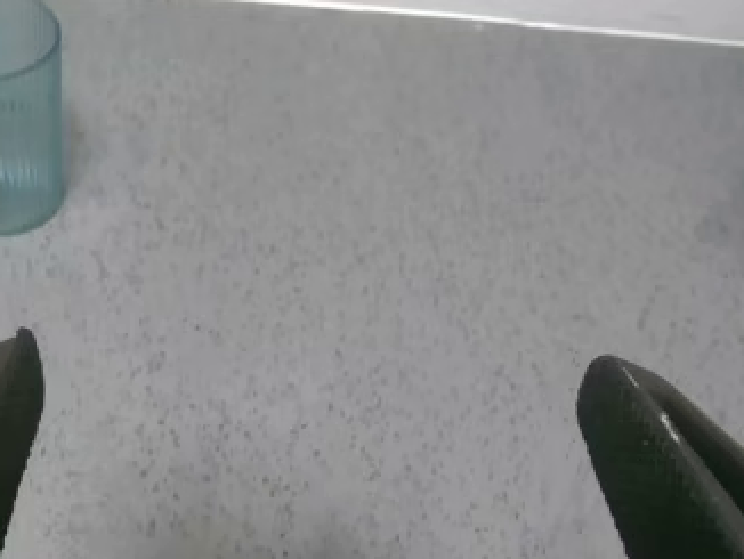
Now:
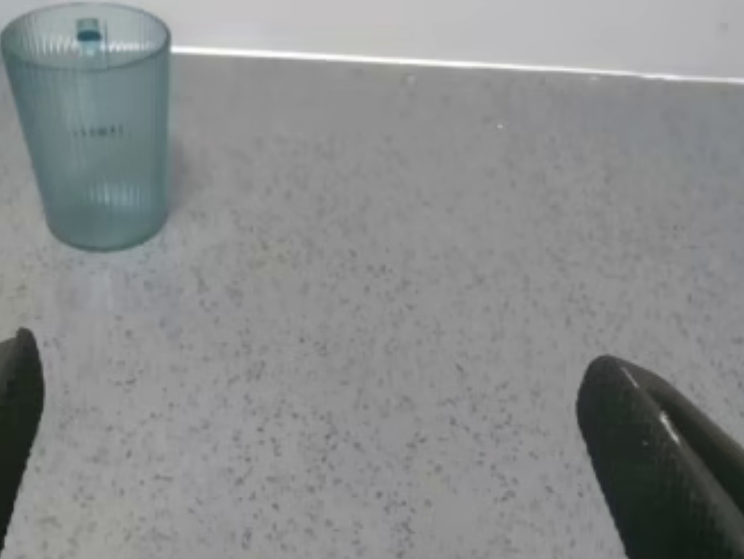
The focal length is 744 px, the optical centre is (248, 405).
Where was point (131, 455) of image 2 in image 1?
[45, 452]
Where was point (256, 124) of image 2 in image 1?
[150, 80]
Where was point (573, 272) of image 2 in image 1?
[444, 249]
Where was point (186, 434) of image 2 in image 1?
[94, 430]
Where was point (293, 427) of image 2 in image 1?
[190, 418]
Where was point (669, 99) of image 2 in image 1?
[546, 52]
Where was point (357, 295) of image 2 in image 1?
[248, 278]
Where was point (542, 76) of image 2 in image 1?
[430, 23]
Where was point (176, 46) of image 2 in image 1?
out of view
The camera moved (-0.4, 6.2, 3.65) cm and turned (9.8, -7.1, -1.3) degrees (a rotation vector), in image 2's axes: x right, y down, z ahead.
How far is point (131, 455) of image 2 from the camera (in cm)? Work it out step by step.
Same point in image 1: (45, 452)
Lens distortion: small
Corrected for the turn = (45, 452) rotated by (-9.8, 7.1, 1.3) degrees = (135, 576)
Parallax in y = 576 − 455 = 121 px
Pixels from centre = 576 − 405 = 171 px
Depth = (focal length × move down − pixels from centre × move ahead) ÷ parallax = (744 × 6.2 − 171 × 3.65) ÷ 121 = (4612.8 − 624.15) ÷ 121 = 3988.65 ÷ 121 = 33.0 cm
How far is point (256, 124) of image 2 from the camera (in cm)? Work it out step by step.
Same point in image 1: (150, 80)
Lens distortion: small
Corrected for the turn = (150, 80) rotated by (-9.8, 7.1, 1.3) degrees = (251, 223)
Parallax in y = 223 − 124 = 99 px
Pixels from centre = 223 − 405 = -182 px
Depth = (focal length × move down − pixels from centre × move ahead) ÷ parallax = (744 × 6.2 − (-182) × 3.65) ÷ 99 = (4612.8 − (-664.3)) ÷ 99 = 5277.1 ÷ 99 = 53.3 cm
